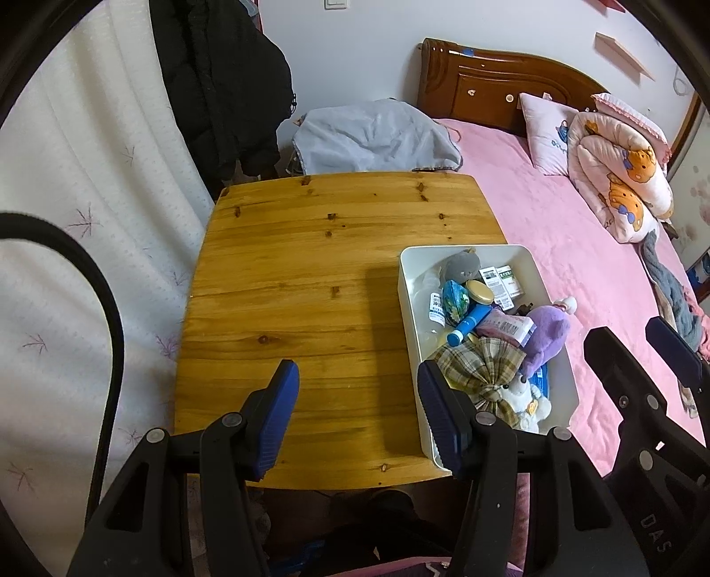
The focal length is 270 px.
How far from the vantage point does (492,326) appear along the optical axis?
327 mm

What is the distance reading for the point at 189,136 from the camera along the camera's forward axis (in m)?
0.46

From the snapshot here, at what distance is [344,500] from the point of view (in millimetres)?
785

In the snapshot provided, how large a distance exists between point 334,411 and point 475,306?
0.832 feet

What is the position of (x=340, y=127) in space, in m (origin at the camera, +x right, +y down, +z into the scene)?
(-0.055, -0.559, 0.780)

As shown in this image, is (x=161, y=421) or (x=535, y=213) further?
(x=535, y=213)

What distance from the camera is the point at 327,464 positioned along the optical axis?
12.49 inches

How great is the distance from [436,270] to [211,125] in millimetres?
588

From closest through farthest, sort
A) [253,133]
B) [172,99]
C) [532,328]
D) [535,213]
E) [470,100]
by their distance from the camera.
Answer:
[532,328]
[172,99]
[253,133]
[535,213]
[470,100]

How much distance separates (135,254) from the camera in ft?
1.12

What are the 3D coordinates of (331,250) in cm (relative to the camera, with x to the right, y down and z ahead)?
(-4.6, -8.3, 48.6)

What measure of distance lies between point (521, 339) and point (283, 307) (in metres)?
0.35

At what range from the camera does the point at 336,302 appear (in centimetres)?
43.5

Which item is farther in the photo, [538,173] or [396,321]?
[538,173]

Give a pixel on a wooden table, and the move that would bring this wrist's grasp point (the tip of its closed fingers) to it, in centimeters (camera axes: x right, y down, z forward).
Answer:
(310, 274), offset (-7.8, -7.1, 33.0)

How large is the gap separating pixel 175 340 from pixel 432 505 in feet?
3.23

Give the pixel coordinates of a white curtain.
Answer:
[67, 222]

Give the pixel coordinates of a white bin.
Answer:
[543, 283]

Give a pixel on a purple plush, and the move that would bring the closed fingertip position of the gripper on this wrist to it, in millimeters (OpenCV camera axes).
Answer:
(548, 330), offset (245, 9, 154)

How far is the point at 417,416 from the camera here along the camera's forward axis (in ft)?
1.14

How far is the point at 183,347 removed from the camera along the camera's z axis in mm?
394
